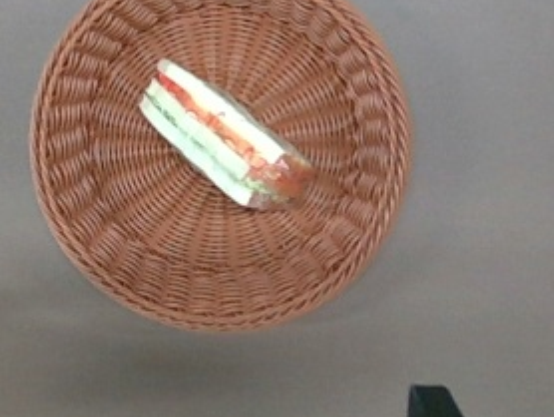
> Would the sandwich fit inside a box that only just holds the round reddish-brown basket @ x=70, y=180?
yes
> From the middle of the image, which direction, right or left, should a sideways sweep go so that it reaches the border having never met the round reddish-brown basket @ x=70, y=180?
right
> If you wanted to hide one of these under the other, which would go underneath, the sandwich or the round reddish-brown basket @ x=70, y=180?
the sandwich
